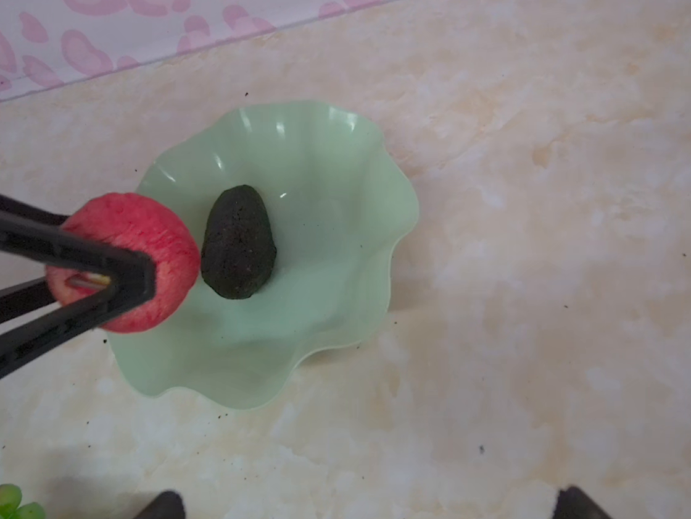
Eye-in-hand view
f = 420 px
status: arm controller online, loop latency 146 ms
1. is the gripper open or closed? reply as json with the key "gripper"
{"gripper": "closed"}
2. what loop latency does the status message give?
the loop latency is 146 ms.
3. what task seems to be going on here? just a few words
moving fruit into or out of a bowl
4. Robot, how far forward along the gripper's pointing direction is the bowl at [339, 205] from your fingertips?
26.0 cm ahead.
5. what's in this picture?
a black gripper holds a red, apple-like fruit by a wavy-edged light green bowl with a dark oval object in it, on a beige marbled surface.
